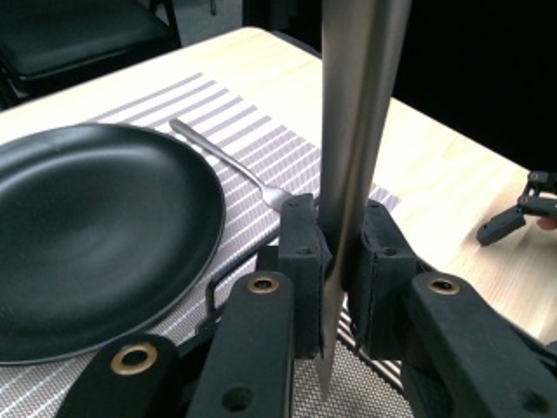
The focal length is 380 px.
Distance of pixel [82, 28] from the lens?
Roughly 923 mm.

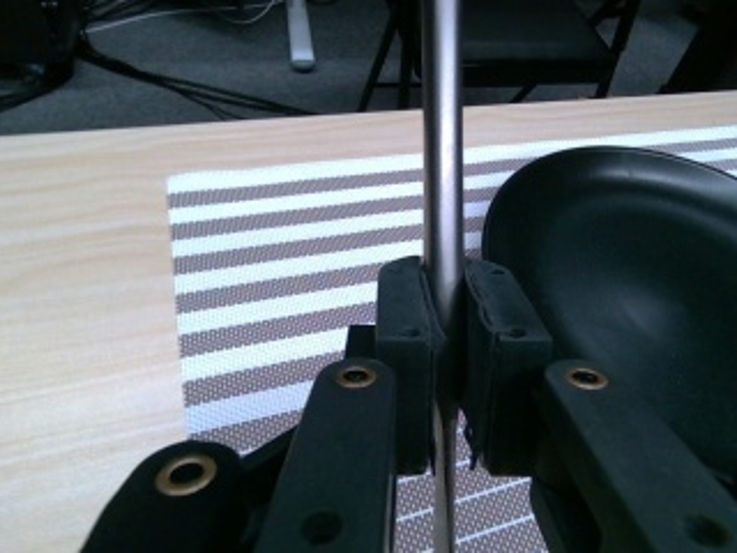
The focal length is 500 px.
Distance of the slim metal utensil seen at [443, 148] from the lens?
Roughly 95 mm.

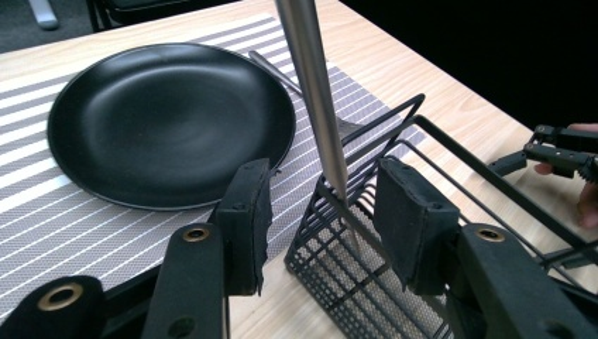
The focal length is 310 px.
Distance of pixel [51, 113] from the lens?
Roughly 254 mm.

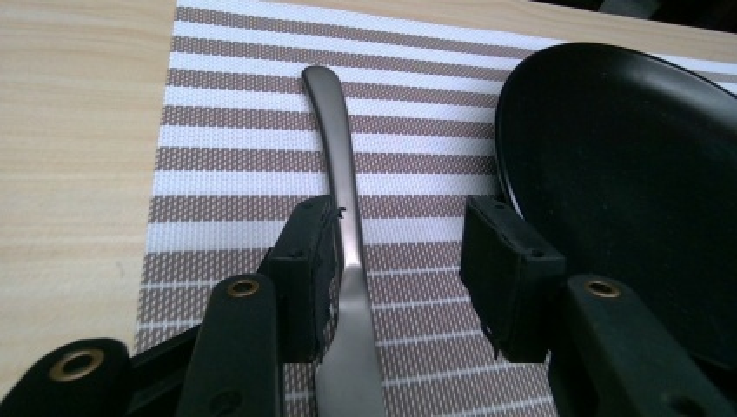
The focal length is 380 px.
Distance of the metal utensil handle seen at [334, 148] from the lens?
Roughly 163 mm.

